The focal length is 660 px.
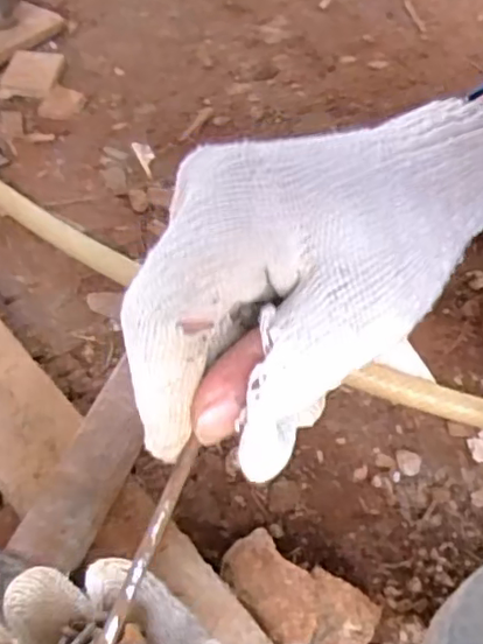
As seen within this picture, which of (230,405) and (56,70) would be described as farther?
(56,70)

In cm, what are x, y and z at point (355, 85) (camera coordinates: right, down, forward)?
(12.0, -25.0, 67.1)

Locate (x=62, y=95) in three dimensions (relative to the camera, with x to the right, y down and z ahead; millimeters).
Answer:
(-180, -228, 638)

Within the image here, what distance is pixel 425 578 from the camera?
0.398m

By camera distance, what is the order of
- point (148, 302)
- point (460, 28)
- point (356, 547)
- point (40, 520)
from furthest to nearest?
point (460, 28), point (356, 547), point (40, 520), point (148, 302)

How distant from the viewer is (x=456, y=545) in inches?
16.29

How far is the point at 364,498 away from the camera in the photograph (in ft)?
1.376

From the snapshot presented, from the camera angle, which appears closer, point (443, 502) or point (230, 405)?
point (230, 405)

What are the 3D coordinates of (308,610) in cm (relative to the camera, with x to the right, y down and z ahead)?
(3.4, 14.5, 35.5)

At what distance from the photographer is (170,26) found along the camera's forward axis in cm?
73.6

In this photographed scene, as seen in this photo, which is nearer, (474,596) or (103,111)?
(474,596)

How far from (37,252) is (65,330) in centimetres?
8.9

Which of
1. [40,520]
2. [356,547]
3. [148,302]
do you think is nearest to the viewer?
[148,302]

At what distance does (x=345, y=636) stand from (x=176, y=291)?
0.249m

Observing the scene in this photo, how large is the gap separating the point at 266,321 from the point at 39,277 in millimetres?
344

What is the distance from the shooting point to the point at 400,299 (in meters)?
0.196

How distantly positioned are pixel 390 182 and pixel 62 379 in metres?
0.310

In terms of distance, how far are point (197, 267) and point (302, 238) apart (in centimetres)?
3.3

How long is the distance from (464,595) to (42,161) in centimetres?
47.3

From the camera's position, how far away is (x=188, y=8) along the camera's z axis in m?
0.752

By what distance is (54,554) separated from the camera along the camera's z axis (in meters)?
0.335

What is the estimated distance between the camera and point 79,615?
227 millimetres

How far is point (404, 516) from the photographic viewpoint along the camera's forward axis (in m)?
0.417
